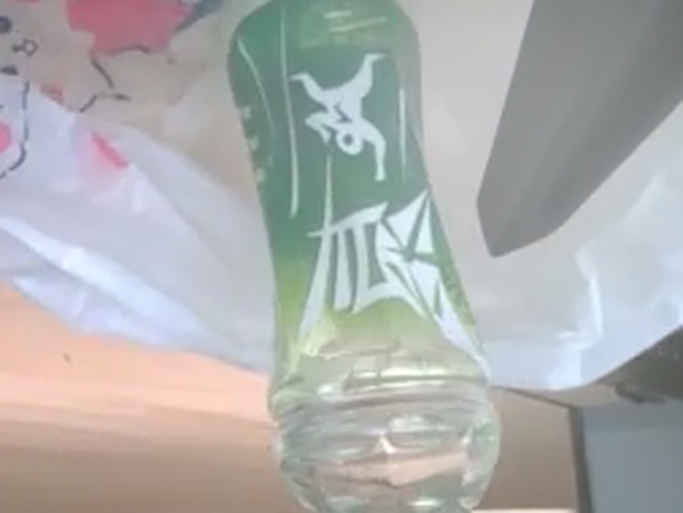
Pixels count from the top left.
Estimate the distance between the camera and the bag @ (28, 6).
304 mm

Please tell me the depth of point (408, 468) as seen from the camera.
204 mm

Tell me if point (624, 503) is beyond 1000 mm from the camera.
no

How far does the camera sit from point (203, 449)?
624 mm

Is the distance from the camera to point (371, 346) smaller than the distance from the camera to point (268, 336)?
yes

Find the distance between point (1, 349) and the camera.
566 mm

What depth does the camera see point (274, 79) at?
242 mm

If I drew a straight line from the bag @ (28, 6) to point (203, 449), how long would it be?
393 mm

